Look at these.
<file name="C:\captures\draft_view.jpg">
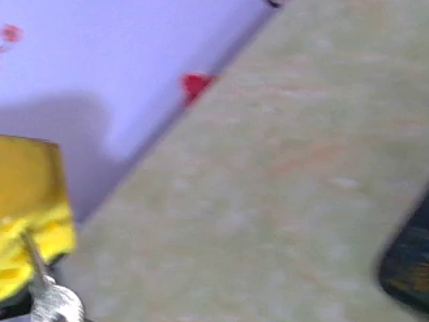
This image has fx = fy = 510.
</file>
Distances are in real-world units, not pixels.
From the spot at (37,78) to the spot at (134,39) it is 13.6 cm.
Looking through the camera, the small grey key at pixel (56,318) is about 11.6 cm away.
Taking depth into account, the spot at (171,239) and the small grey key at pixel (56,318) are 38.8 cm apart.
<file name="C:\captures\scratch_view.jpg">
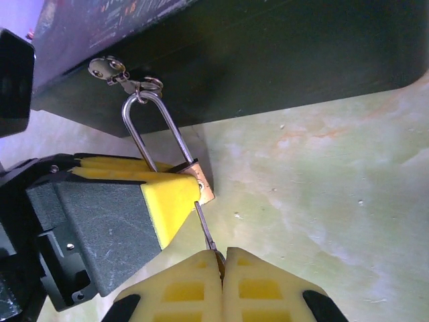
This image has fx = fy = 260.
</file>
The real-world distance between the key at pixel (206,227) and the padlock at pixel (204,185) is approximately 2.6 cm.
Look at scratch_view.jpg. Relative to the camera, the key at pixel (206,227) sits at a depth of 14.1 cm.
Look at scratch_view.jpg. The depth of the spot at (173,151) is 19.8 cm.
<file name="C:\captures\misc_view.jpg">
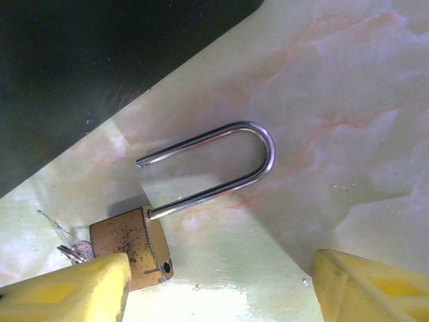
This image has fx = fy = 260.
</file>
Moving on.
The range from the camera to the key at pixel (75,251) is 11.6 cm.
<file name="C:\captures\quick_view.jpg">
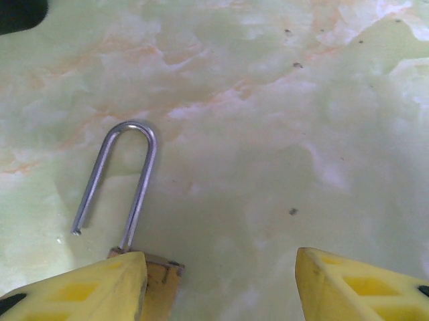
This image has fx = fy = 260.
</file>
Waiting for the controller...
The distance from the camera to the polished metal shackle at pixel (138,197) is 11.5 cm.
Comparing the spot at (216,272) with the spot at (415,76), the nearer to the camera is the spot at (216,272).
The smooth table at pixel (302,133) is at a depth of 12.4 cm.
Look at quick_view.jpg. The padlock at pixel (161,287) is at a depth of 10.4 cm.
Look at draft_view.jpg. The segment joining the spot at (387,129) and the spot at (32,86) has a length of 44.1 cm.
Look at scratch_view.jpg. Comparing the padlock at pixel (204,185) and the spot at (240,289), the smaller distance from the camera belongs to the spot at (240,289).
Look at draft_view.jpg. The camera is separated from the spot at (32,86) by 63.8 cm.
